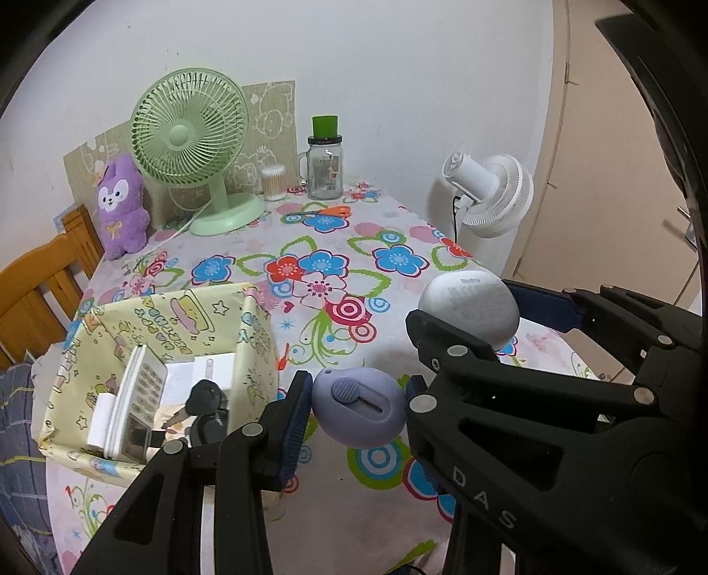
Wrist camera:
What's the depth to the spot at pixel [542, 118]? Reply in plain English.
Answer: The distance between the lens and the spot at pixel [542, 118] is 74.3 cm.
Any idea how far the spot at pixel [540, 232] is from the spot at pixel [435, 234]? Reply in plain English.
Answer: Straight-line distance, the spot at pixel [540, 232] to the spot at pixel [435, 234]: 93.5 cm.
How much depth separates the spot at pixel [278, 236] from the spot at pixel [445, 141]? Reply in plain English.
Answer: The front-to-back separation from the spot at pixel [278, 236] back to the spot at pixel [445, 141] is 27.5 cm.
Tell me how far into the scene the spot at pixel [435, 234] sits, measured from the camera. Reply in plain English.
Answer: The depth at the spot at pixel [435, 234] is 46.0 cm.
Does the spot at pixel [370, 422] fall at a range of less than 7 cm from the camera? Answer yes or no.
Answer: No.
